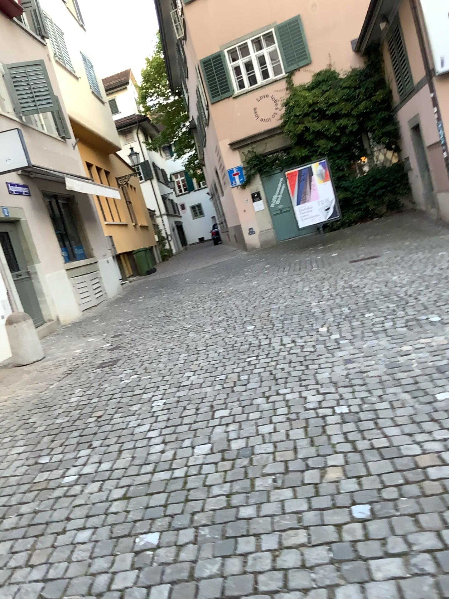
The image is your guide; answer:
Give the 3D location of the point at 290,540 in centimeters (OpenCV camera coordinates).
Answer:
(27, 100, 202)

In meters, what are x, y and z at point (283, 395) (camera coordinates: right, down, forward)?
(0.42, 0.72, 3.51)

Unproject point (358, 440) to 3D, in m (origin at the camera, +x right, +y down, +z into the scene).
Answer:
(0.72, 0.79, 2.69)

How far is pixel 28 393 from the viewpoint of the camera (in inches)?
193

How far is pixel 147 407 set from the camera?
3.88 metres

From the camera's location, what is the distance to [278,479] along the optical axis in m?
2.48

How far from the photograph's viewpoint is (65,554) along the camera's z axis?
7.48ft

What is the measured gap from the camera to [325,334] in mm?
4684

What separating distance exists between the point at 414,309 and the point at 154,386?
101 inches

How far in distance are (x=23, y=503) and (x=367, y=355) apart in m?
2.61

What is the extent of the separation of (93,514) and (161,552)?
566mm

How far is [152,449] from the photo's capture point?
3131mm

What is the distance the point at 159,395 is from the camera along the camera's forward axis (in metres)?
4.08

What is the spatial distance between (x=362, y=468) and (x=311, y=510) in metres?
0.38

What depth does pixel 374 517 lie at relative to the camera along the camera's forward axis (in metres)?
2.04

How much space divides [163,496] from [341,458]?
93cm

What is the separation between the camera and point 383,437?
265 cm
